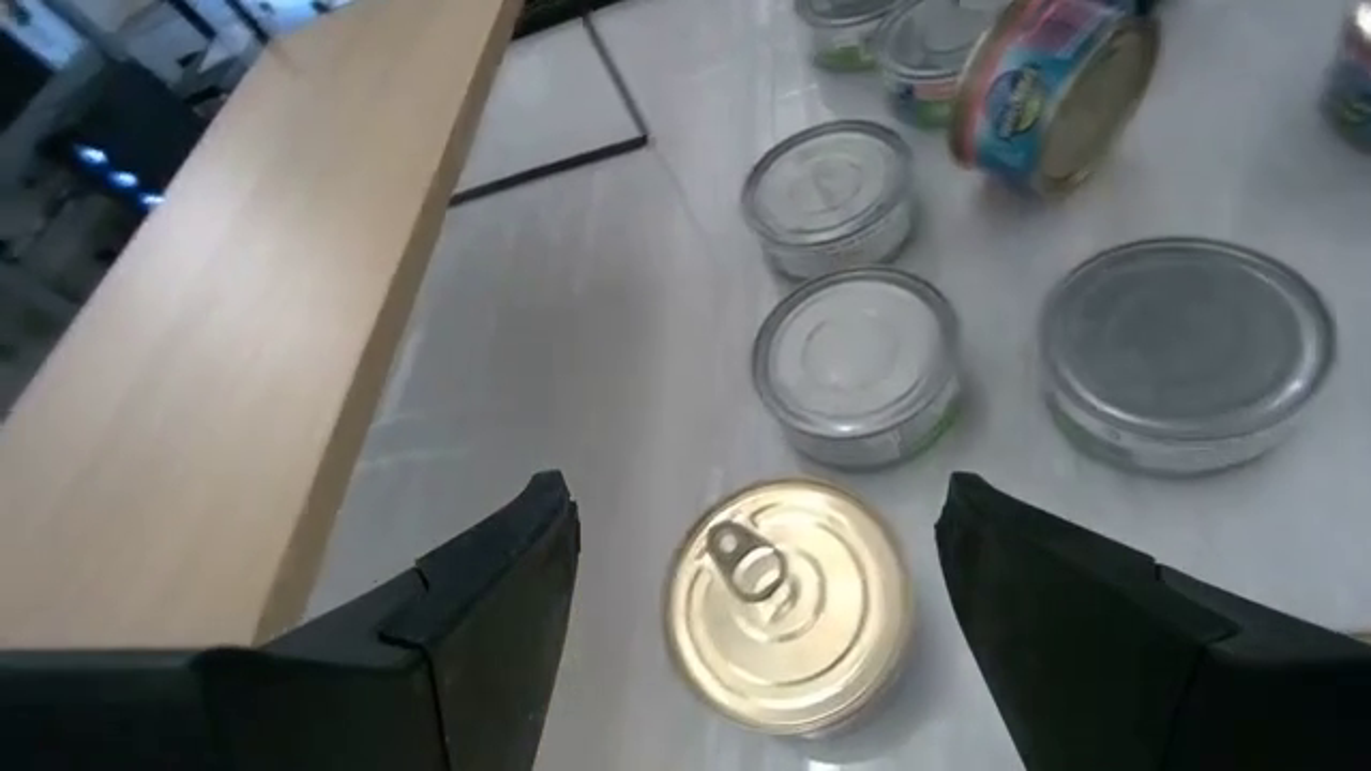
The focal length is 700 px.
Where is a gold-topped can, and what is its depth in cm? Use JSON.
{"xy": [789, 605], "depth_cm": 22.3}
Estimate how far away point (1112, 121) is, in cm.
30.0
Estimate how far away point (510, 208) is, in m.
0.500
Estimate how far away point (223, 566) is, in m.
0.177
